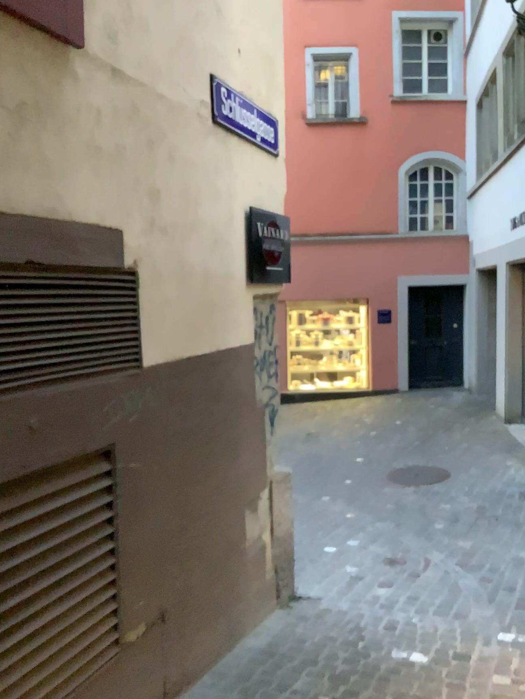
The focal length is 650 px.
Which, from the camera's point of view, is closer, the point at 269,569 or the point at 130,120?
the point at 130,120

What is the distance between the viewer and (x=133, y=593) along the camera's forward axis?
7.98 ft

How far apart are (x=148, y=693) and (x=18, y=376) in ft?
4.72

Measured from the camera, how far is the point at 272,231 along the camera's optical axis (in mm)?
3643

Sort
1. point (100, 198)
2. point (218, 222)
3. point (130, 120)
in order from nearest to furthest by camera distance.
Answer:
point (100, 198), point (130, 120), point (218, 222)

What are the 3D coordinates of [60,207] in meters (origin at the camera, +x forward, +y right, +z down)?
(2.01, -0.62, -0.44)

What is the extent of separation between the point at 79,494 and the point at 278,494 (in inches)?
80.9

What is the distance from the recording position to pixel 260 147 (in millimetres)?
3595

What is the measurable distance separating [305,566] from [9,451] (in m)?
3.11

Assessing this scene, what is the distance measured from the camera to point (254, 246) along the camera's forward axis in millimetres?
3486

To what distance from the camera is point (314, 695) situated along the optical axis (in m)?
2.80

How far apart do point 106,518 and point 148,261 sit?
96 cm

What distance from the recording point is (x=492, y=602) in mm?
3976

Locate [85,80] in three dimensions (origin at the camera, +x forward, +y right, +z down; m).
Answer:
(2.13, -0.58, -0.88)

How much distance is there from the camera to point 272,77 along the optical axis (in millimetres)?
3741

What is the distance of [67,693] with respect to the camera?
2110 millimetres

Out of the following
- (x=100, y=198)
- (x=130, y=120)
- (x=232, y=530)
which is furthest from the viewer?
(x=232, y=530)

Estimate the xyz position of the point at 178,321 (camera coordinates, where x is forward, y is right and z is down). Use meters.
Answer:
(2.72, -0.35, -0.11)

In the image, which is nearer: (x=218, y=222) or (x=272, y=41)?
(x=218, y=222)

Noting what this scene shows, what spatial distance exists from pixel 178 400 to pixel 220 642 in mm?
1295

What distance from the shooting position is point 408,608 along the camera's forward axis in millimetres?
3864

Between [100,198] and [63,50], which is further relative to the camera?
[100,198]

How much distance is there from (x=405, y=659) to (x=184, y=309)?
2.04 meters
